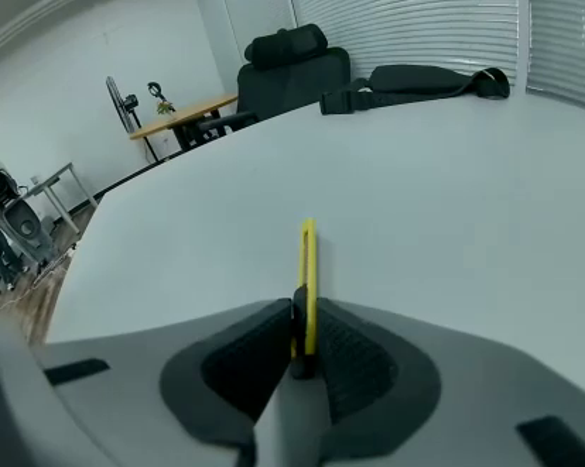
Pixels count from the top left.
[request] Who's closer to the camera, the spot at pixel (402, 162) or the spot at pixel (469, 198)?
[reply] spot at pixel (469, 198)
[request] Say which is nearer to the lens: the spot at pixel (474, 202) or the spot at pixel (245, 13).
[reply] spot at pixel (474, 202)
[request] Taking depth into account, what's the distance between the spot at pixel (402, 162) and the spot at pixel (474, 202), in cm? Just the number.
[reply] 9
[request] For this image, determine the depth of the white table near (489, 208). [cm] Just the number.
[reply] 13
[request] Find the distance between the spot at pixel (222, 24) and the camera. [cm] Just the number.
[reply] 149
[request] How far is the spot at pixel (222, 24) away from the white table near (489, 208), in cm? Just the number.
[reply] 264
